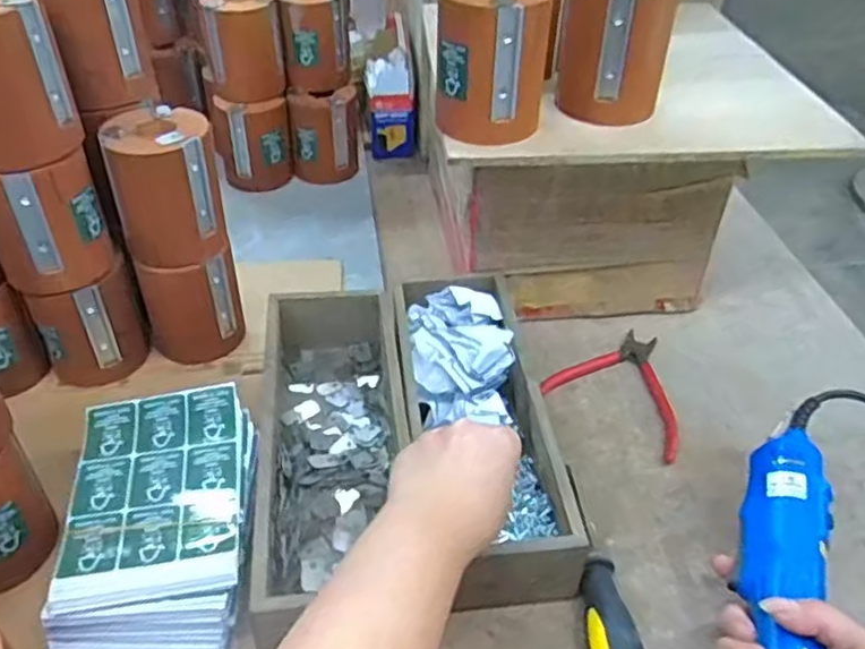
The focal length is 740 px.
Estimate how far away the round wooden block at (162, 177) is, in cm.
57.2
